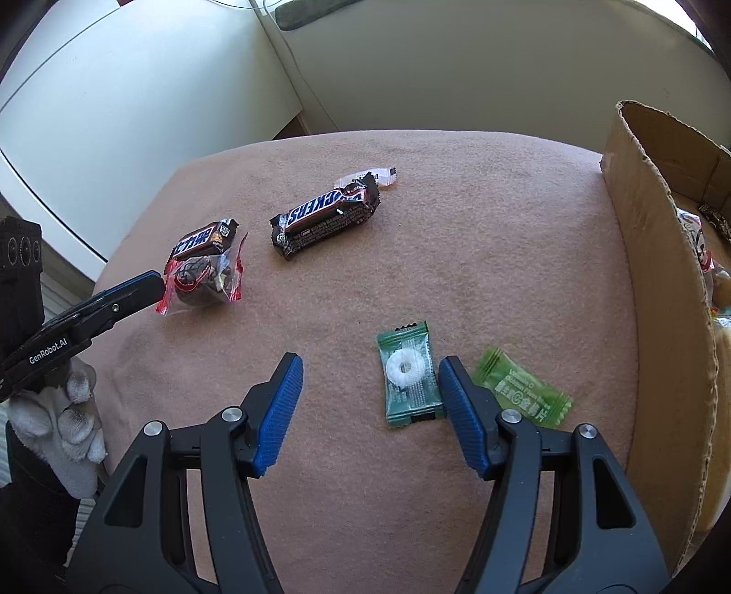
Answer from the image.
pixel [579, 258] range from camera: 12.2 cm
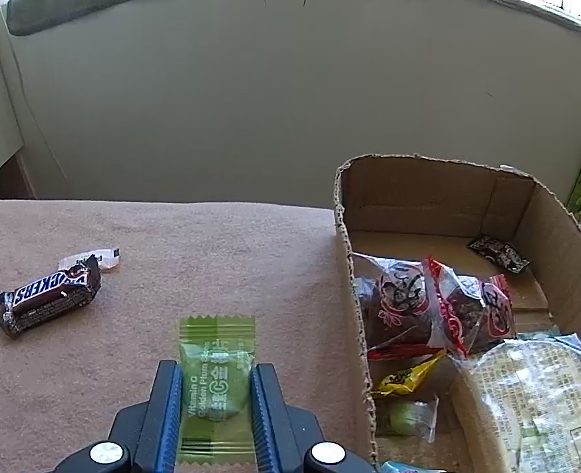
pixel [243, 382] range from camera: 11.3 cm
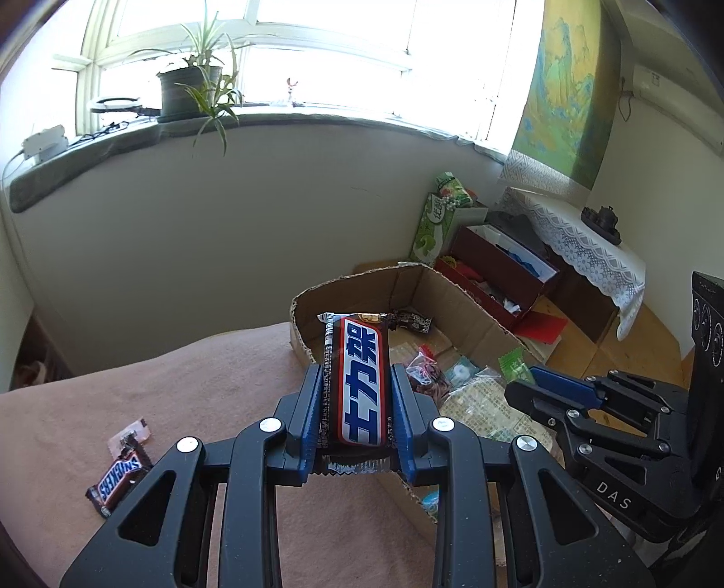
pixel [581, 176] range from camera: 119.7 cm
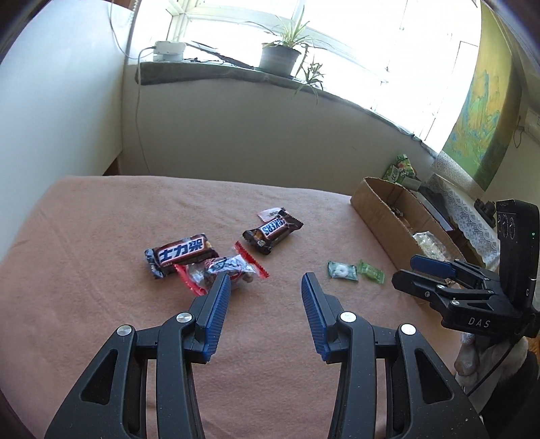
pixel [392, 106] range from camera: 138.3 cm
